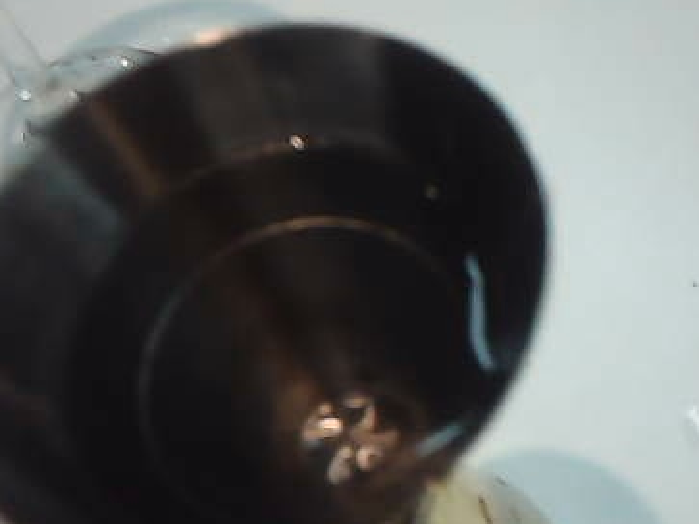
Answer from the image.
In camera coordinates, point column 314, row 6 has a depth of 0.253 m.
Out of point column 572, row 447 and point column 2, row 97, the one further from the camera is point column 2, row 97.
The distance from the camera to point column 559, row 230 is 0.200 m.
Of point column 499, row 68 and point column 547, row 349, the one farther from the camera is point column 499, row 68.
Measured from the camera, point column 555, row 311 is 0.190 m away.
